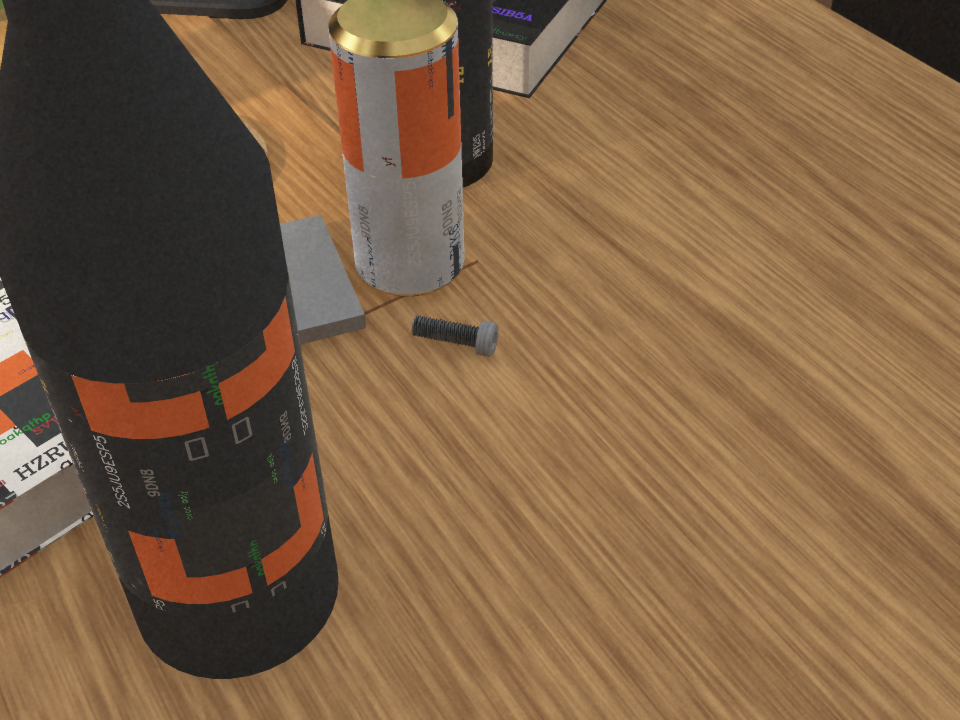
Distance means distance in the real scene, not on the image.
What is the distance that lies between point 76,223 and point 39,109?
27 millimetres

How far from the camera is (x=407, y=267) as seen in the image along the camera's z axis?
1.767 ft

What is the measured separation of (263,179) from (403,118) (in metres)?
0.183

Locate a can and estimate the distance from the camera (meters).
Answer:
(401,140), 0.490 meters

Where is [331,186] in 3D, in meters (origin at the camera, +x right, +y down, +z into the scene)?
(-0.078, -0.092, 0.620)

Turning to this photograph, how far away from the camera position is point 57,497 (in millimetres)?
449

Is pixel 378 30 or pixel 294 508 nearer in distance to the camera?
pixel 294 508

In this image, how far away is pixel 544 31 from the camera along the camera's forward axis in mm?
677

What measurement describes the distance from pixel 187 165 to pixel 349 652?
0.207m

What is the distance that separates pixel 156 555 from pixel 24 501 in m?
0.100

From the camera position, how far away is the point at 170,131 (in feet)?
0.921

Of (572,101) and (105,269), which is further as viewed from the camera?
(572,101)

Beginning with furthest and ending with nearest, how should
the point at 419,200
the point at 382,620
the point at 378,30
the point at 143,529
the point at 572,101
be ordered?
1. the point at 572,101
2. the point at 419,200
3. the point at 378,30
4. the point at 382,620
5. the point at 143,529

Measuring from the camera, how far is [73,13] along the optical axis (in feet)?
0.854

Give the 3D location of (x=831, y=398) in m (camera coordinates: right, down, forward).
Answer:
(0.152, 0.017, 0.509)

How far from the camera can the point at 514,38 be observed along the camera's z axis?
66.2 centimetres

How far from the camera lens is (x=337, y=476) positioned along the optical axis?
481 mm

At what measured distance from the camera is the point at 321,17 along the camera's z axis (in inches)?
28.00
